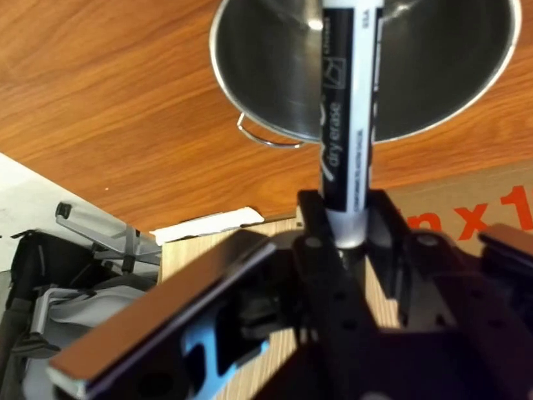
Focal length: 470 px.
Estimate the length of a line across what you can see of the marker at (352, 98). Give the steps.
Real size: about 1.6 cm
Endpoints: (322, 97), (375, 99)
Apparent size = sqrt((375 - 322)^2 + (99 - 97)^2) = 53 px
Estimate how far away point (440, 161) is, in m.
0.314
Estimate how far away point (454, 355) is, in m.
0.089
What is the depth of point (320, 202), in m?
0.157
